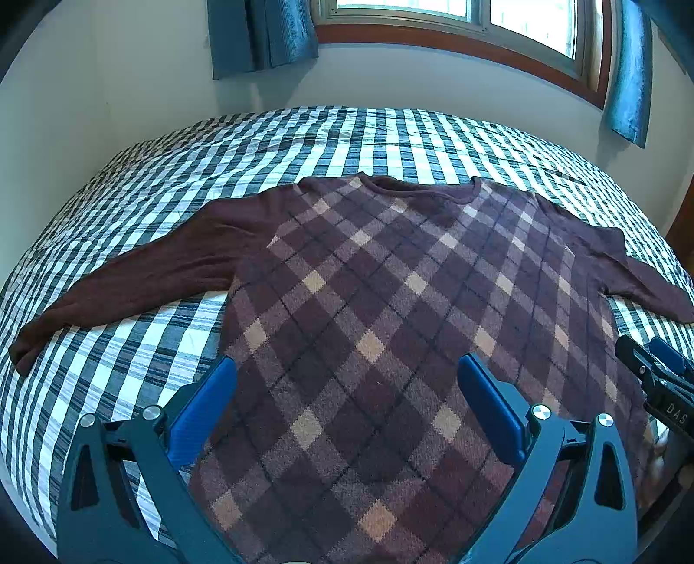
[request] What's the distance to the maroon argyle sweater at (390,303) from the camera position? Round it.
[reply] 21 centimetres
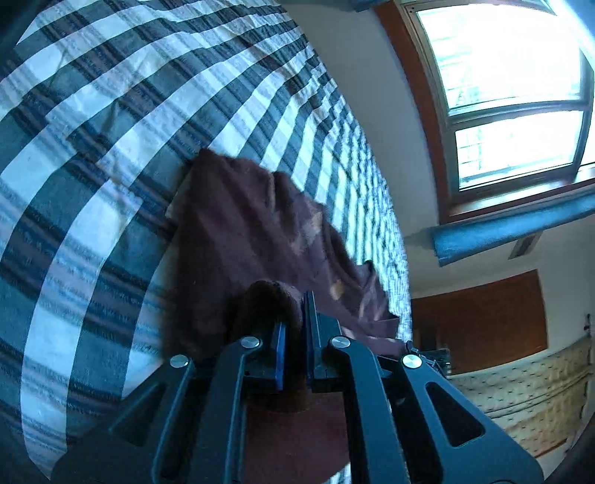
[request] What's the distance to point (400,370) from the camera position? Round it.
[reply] 6 centimetres
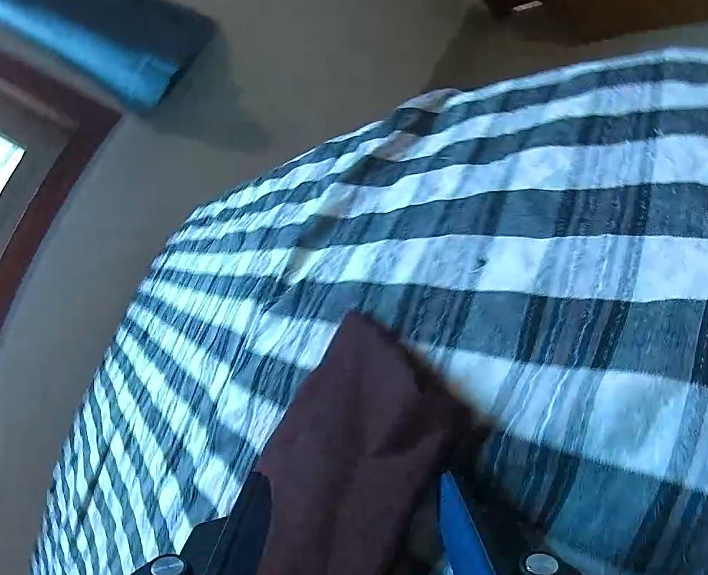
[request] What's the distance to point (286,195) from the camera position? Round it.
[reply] 38 centimetres
